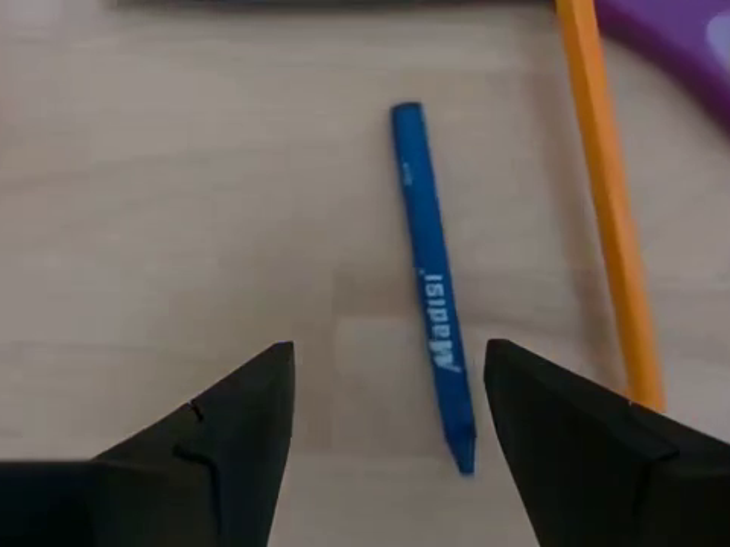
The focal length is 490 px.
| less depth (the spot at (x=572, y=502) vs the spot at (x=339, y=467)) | spot at (x=572, y=502) |
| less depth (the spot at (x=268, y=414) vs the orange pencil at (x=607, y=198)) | spot at (x=268, y=414) |
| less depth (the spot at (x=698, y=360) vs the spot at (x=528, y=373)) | spot at (x=528, y=373) |
